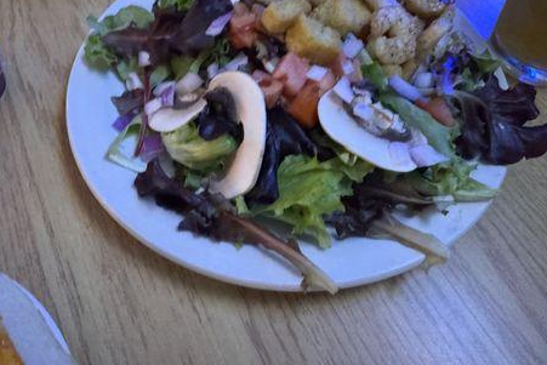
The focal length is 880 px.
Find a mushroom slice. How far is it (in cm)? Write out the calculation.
Location: (251, 133)
Edges: (240, 194), (244, 73)
Size in pixels = √((244 − 240)² + (194 − 73)²) = 121 px
Real size ≈ 6.8 cm
Depth = focal length × real size ÷ size in pixels = 880 × 6.8 ÷ 121 = 49.5 cm
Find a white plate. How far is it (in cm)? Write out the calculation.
Location: (223, 254)
Edges: (67, 97), (402, 272)
Size in pixels = √((402 − 67)² + (272 − 97)²) = 378 px
Real size ≈ 20.4 cm
Depth = focal length × real size ÷ size in pixels = 880 × 20.4 ÷ 378 = 47.5 cm
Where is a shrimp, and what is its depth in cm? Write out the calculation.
Location: (393, 35)
Edges: (386, 63), (400, 6)
Size in pixels = √((400 − 386)² + (63 − 6)²) = 59 px
Real size ≈ 3.5 cm
Depth = focal length × real size ÷ size in pixels = 880 × 3.5 ÷ 59 = 52.2 cm
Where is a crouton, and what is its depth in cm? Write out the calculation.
Location: (343, 15)
Edges: (313, 10), (370, 18)
Size in pixels = √((370 − 313)² + (18 − 10)²) = 58 px
Real size ≈ 3.5 cm
Depth = focal length × real size ÷ size in pixels = 880 × 3.5 ÷ 58 = 53.1 cm
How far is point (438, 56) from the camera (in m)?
0.55
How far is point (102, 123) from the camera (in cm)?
52.0
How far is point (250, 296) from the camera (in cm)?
48.1
